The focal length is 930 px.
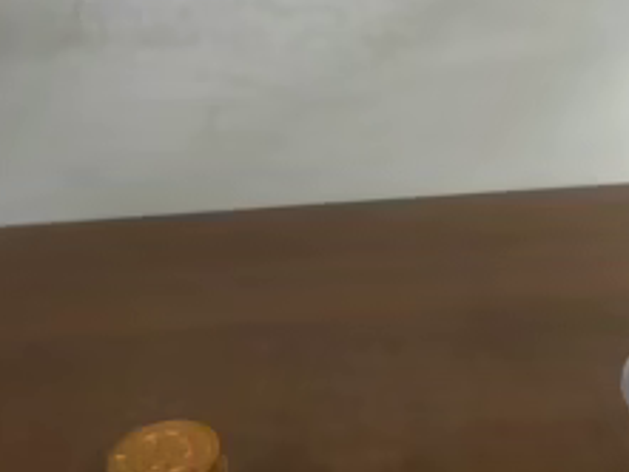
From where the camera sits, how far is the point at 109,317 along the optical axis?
0.514m

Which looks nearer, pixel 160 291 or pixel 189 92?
pixel 160 291

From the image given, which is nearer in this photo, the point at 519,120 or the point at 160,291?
the point at 160,291

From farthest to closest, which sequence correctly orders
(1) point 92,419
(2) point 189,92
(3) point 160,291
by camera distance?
(2) point 189,92
(3) point 160,291
(1) point 92,419

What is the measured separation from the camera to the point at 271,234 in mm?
594

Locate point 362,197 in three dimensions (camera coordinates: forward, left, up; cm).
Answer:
(63.4, -3.4, 2.5)

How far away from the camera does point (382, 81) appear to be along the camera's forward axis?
23.61 inches

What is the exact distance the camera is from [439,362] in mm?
443

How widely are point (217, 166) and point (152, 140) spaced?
4.4cm

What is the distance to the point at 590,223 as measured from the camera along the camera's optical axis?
1.867 ft

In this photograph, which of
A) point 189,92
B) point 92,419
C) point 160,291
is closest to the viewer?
point 92,419

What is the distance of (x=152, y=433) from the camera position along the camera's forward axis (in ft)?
1.075

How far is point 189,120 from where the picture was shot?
61.3cm

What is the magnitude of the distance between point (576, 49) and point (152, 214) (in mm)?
299

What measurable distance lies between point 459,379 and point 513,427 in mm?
44

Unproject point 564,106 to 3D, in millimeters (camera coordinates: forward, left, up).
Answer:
(604, -166, 85)

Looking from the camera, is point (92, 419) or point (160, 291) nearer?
point (92, 419)

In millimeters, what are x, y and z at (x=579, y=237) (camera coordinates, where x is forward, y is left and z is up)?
(554, -162, -1)

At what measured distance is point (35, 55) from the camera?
59.8 centimetres

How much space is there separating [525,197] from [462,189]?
0.043m

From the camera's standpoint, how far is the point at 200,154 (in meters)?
0.623

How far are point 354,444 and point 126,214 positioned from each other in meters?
0.306

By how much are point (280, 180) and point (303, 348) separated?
0.614ft
